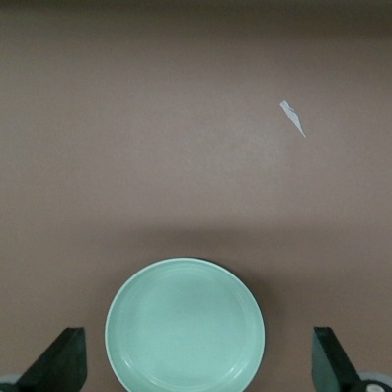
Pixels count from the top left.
**Question:** How far do the fingertips need to slide left or right to match up with the green plate seen at [185, 335] in metres?
**Answer:** 0.041 meters left.

**Question:** What forward distance along the gripper's pointing direction separates the fingertips from the green plate seen at [185, 335] in metres?
**Answer:** 0.317 meters.

